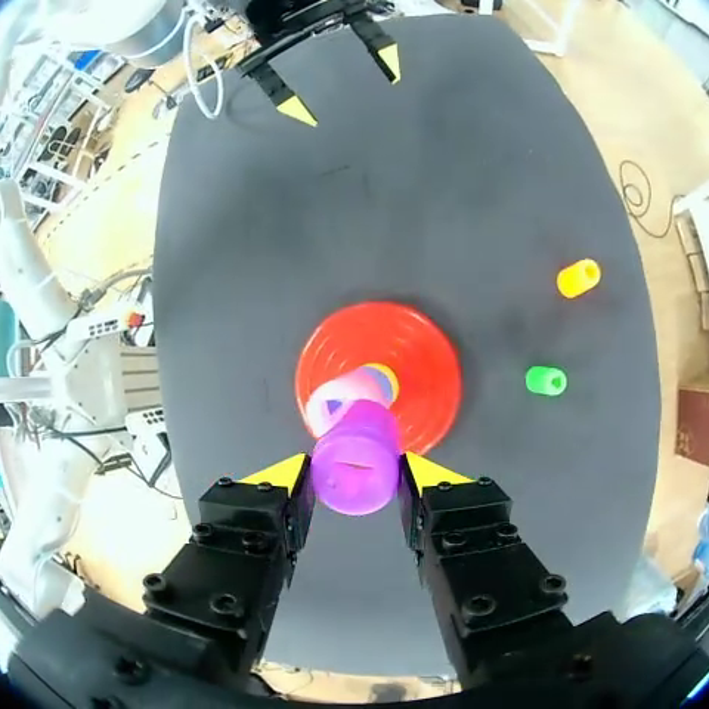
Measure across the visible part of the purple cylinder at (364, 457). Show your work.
Actual span: about 3.0 cm
Opposite edges: (312, 457), (398, 457)
Apparent span = 398 - 312 = 86 px
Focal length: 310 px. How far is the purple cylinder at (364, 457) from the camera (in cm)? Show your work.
Distance from the camera = focal length * actual span / apparent span = 310 * 3.0 / 86 = 10.8 cm
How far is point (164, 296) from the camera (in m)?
0.392
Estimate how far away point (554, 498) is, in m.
0.282
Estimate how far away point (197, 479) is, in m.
0.379
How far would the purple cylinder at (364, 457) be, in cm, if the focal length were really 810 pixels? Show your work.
Distance from the camera = focal length * actual span / apparent span = 810 * 3.0 / 86 = 28.3 cm
